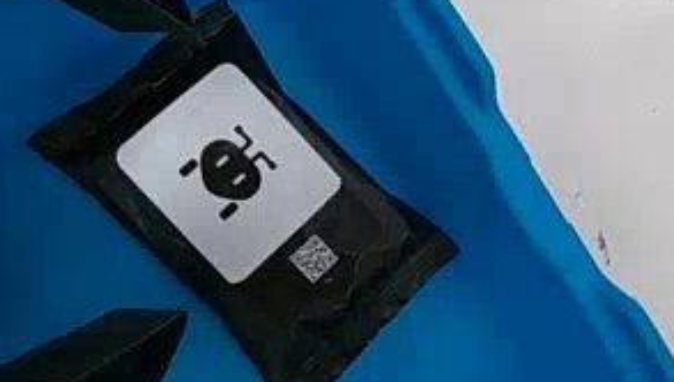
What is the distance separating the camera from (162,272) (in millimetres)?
202

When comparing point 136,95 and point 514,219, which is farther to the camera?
point 136,95

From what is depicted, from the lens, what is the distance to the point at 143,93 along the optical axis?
190 mm

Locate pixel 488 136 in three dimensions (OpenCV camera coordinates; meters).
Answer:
(0.050, -0.018, 0.161)

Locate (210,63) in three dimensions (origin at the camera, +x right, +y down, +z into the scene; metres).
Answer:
(-0.049, -0.050, 0.194)

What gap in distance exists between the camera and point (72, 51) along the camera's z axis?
0.649ft

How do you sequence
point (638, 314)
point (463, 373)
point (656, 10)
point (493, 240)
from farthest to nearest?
point (656, 10), point (463, 373), point (493, 240), point (638, 314)

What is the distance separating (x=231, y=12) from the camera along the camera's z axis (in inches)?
7.91

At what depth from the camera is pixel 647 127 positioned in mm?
252

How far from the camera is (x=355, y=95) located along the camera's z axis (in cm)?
21.2

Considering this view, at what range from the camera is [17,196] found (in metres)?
0.194

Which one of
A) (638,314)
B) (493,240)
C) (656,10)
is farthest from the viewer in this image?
(656,10)

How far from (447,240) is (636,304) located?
2.85 inches

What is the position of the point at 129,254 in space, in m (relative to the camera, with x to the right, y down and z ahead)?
(-0.080, 0.024, 0.200)

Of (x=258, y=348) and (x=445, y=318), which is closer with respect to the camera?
(x=258, y=348)

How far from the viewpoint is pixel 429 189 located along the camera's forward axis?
0.670 feet

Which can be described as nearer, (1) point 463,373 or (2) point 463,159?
(2) point 463,159

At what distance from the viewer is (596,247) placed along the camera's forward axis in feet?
0.793

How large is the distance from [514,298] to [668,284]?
0.114 meters

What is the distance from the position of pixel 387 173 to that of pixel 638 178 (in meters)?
0.137

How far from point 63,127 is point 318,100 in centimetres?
10.0

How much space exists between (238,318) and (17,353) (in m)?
0.081

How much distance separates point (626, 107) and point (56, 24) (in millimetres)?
269
